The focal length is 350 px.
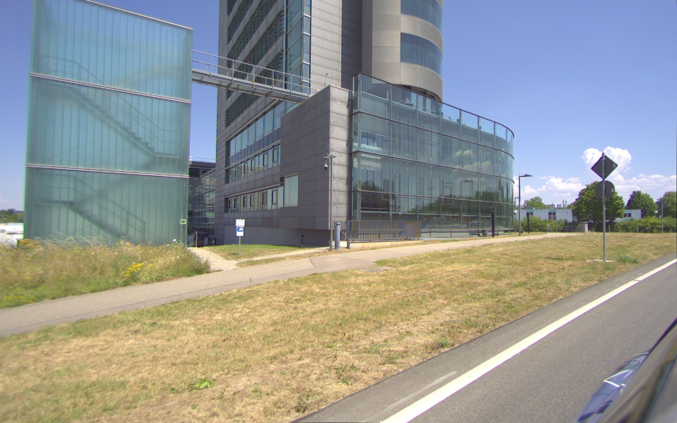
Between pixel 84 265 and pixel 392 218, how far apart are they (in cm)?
1613

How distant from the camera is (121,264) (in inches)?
446

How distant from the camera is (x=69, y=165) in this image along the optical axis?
14.1 metres

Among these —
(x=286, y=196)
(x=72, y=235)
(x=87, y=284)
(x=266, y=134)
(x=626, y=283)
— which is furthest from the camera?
(x=266, y=134)

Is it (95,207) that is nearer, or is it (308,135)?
(95,207)

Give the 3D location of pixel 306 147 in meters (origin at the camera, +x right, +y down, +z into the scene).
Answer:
(-1.71, -3.59, 21.72)

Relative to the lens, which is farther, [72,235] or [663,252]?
[72,235]

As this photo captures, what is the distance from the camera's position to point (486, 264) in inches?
419

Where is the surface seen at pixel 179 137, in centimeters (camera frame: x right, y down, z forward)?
(-719, -315, 1632)

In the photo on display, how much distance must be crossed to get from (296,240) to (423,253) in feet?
43.3

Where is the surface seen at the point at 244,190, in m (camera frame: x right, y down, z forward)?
(-9.44, -1.75, 36.86)

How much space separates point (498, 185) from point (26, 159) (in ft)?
96.8

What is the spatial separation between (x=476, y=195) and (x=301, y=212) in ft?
46.3

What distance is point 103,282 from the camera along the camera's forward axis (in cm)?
1041

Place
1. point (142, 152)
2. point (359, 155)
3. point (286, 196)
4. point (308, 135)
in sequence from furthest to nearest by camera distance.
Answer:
point (286, 196) → point (308, 135) → point (359, 155) → point (142, 152)

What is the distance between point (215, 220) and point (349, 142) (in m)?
33.2

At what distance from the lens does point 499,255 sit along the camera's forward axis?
12953mm

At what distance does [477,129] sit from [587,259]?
18167 mm

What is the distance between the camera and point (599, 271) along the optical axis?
8.69m

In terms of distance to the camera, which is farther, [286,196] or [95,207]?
[286,196]

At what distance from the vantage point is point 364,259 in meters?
13.1

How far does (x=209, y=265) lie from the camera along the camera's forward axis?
12427mm

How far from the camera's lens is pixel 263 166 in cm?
3243
